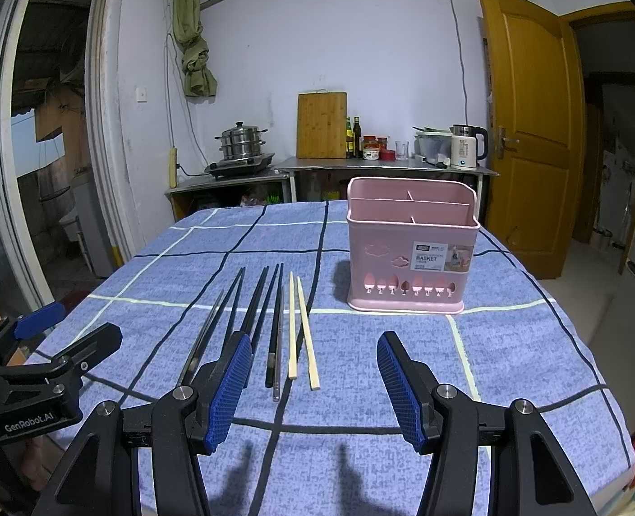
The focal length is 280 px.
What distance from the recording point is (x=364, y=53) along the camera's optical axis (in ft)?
4.577

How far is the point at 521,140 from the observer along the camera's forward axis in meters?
1.172

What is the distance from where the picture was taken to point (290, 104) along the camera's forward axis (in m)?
1.594

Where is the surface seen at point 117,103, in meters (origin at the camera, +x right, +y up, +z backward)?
(-0.963, 0.772, -0.934)

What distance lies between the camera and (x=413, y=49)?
133.1 centimetres

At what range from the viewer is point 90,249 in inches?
63.75

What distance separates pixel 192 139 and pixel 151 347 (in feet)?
5.662

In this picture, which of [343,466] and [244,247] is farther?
[244,247]

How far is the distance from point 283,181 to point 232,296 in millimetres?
1087

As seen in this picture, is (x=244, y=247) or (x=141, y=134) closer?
(x=244, y=247)

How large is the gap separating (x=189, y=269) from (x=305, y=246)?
0.683 ft

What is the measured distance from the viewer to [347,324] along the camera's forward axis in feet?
0.978

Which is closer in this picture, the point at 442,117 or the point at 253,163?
the point at 253,163

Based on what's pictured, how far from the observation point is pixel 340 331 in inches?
11.35

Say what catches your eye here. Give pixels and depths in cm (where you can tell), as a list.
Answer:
- cutting board [321, 124]: 158.5 cm
- empty pink utensil basket [411, 250]: 28.2 cm
- steamer pot [242, 142]: 142.1 cm
- wooden door [531, 115]
- table [517, 349]: 23.0 cm
- kettle [465, 146]: 117.5 cm

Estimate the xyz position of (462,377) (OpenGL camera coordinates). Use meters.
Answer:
(0.135, -0.109, -0.216)

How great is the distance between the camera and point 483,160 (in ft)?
4.236

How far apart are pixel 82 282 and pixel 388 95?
9.027 ft
